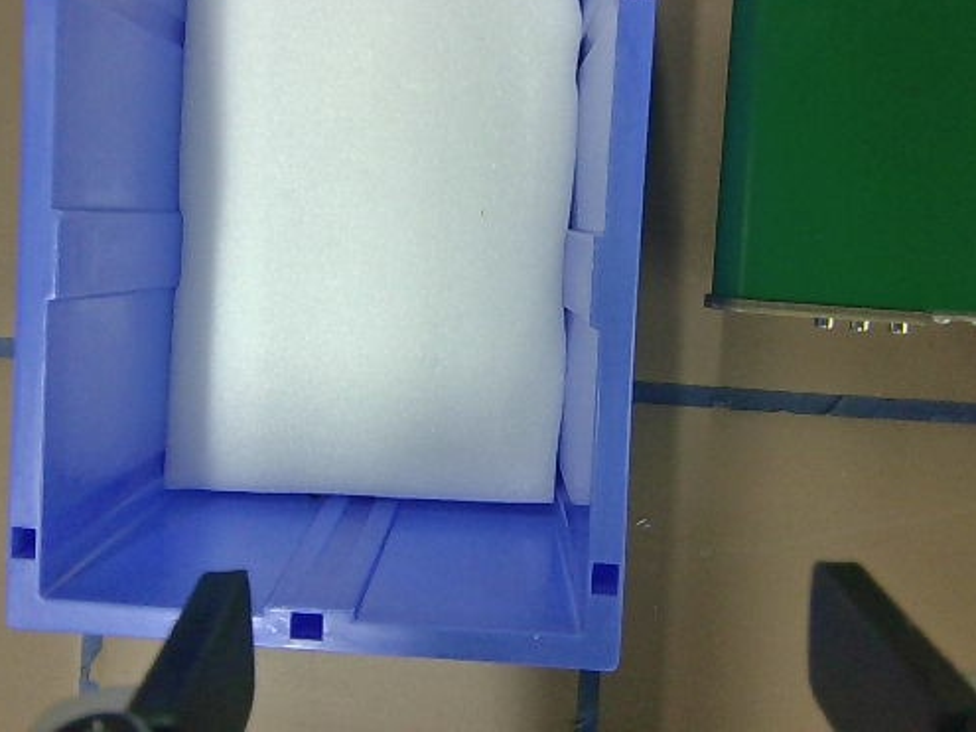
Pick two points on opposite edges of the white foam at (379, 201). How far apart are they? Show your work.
Real size ≈ 16.4 cm
Opposite edges: (181, 193), (567, 210)
Size in pixels = √((567 - 181)² + (210 - 193)²) = 386 px
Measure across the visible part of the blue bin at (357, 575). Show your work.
Real size ≈ 19.5 cm
Opposite edges: (23, 209), (639, 228)
Size in pixels = √((639 - 23)² + (228 - 209)²) = 616 px
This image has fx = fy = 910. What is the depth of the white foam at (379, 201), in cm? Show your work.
Depth = focal length × real size / size in pixels = 910 × 16.4 / 386 = 38.7 cm
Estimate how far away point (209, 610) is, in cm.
12.6
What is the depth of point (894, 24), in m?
0.339
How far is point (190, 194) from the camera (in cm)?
38.8
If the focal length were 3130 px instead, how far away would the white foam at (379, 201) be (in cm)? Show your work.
Depth = focal length × real size / size in pixels = 3130 × 16.4 / 386 = 133.0 cm
